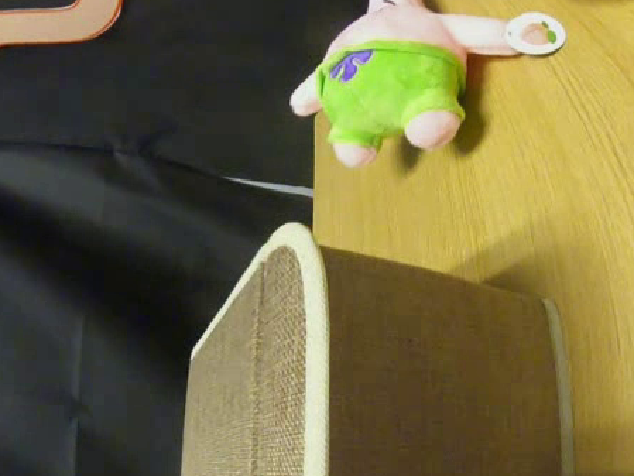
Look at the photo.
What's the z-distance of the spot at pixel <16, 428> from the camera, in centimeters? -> 68.8
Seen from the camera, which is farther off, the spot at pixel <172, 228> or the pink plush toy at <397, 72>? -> spot at pixel <172, 228>
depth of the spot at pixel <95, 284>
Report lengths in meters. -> 0.878
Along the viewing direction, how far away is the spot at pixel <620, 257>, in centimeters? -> 23.3
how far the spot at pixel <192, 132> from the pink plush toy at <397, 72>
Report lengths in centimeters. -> 71.4
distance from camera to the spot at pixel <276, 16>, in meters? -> 0.727
